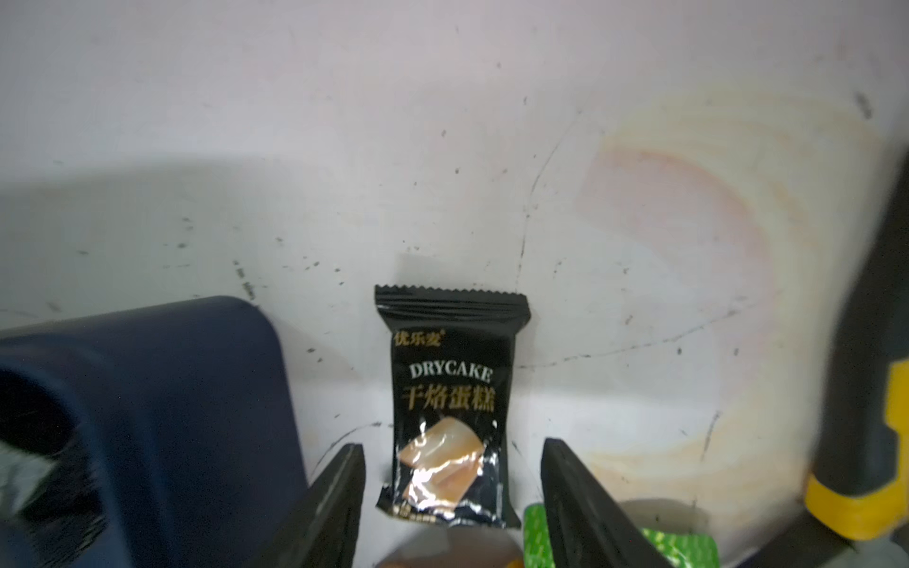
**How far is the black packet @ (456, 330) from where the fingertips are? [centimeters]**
3.7cm

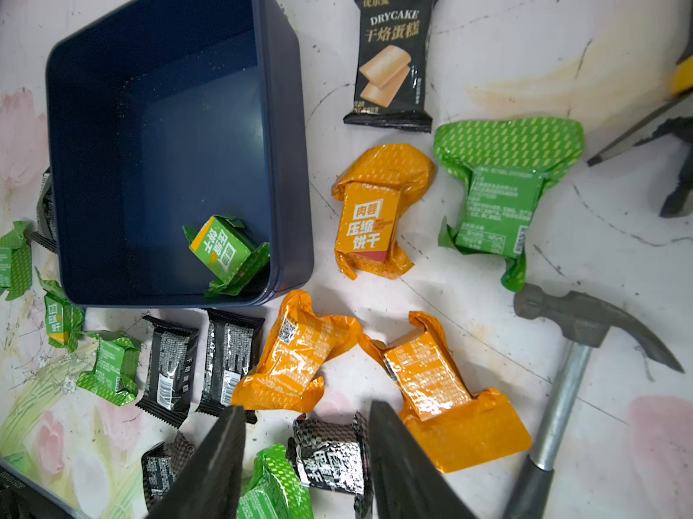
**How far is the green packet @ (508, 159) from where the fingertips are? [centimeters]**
16.3cm

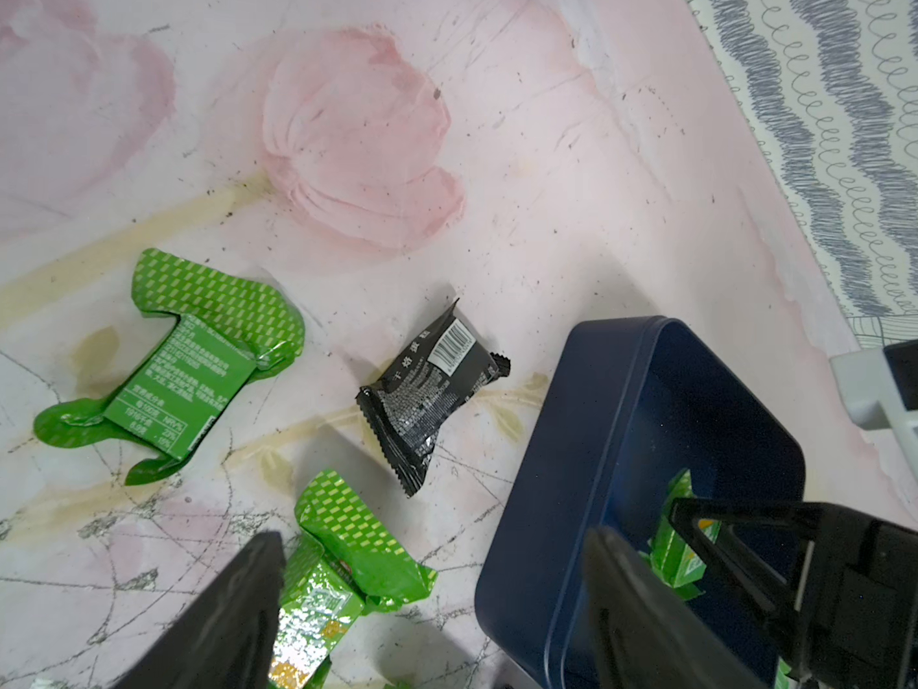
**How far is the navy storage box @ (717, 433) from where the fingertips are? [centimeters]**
33.7cm

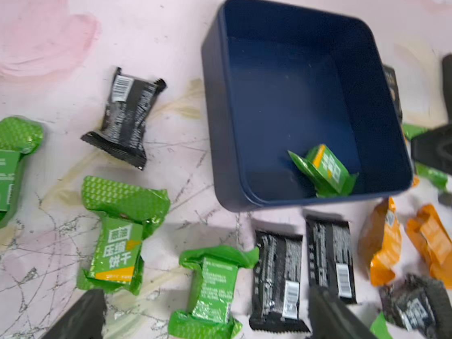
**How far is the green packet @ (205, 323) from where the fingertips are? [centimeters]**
13.6cm

